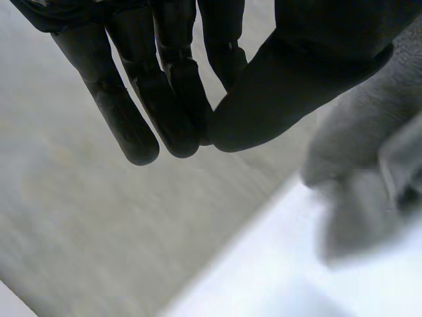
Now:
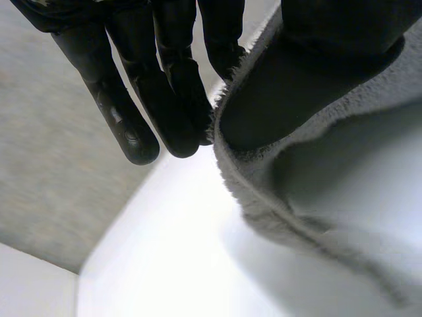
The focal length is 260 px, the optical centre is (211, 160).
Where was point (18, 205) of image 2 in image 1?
[72, 280]
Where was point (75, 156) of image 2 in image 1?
[139, 237]
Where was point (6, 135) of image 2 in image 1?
[83, 205]
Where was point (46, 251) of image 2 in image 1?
out of view
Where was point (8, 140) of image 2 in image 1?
[83, 211]
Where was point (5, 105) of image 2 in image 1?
[90, 177]
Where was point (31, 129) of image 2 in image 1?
[105, 203]
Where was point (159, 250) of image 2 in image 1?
out of view
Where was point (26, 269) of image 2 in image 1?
out of view
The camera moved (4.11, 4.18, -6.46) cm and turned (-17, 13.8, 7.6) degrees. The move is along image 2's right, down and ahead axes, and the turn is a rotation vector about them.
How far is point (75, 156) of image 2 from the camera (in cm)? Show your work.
Same point in image 1: (139, 237)
Lens distortion: small
With the camera's turn undone = (139, 237) rotated by (17, -13.8, -7.6) degrees = (77, 174)
Parallax in y = 174 - 156 = 18 px
Pixels from centre = 174 - 160 = 14 px
Depth = (focal length * move down - pixels from centre * move ahead) / parallax = (260 * 4.18 - 14 * (-6.46)) / 18 = (1086.8 - (-90.44)) / 18 = 1177.24 / 18 = 65.4 cm
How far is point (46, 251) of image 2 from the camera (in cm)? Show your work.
Same point in image 1: out of view, so can't triangulate
Depth by eye: about 65.7 cm
